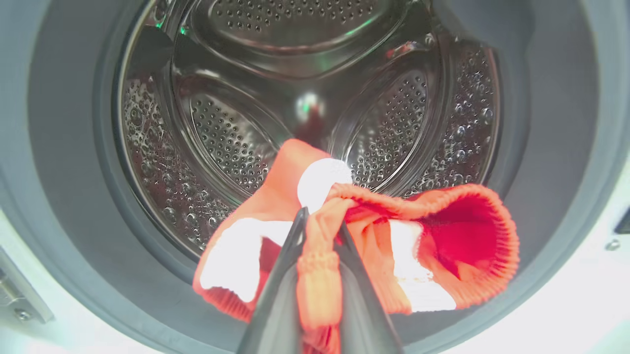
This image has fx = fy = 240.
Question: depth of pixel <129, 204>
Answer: roughly 18.8 centimetres

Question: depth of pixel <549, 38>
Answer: roughly 11.2 centimetres

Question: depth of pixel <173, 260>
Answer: roughly 19.3 centimetres

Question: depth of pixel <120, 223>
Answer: roughly 17.3 centimetres

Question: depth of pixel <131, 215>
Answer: roughly 18.6 centimetres

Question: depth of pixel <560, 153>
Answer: roughly 12.5 centimetres

